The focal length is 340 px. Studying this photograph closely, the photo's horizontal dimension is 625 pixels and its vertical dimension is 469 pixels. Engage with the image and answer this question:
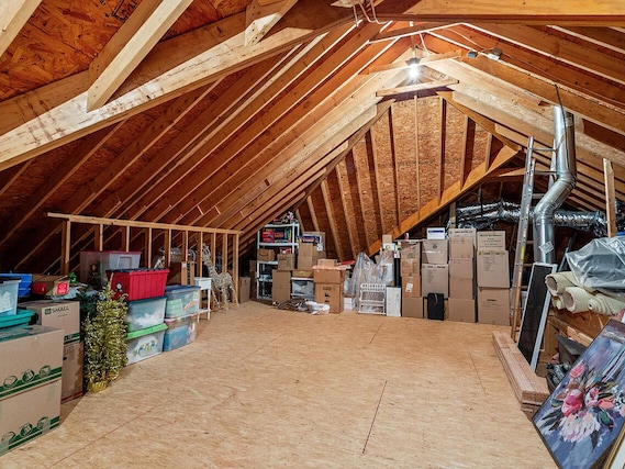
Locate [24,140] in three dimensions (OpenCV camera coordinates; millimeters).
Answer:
(-1659, -544, 1931)

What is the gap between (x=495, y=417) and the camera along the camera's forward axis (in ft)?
7.69

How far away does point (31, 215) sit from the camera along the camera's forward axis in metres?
3.55

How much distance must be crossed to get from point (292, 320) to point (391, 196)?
321cm

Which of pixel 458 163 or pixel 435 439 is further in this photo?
pixel 458 163

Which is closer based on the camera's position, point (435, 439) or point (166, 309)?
point (435, 439)

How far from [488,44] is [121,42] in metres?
3.35

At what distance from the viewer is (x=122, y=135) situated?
125 inches

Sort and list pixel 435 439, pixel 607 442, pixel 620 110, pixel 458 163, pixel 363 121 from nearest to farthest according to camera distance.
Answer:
pixel 607 442
pixel 435 439
pixel 620 110
pixel 363 121
pixel 458 163

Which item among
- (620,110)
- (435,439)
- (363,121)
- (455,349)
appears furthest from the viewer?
(363,121)

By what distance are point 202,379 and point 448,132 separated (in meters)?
5.34

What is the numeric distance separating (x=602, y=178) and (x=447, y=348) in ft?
9.73

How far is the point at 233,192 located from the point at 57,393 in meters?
3.63

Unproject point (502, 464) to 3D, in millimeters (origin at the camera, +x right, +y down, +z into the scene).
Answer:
(1019, 1234, 1841)

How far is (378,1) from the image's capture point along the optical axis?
7.21 ft

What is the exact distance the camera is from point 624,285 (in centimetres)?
241

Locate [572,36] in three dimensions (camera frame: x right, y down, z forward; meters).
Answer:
(1.96, -1.49, 2.59)

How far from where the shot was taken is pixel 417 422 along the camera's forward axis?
2275 mm

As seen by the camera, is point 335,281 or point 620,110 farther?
point 335,281

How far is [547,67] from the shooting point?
3.06 m

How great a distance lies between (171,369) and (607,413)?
3.18 metres

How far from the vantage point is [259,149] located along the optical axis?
14.4ft

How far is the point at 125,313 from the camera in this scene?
124 inches
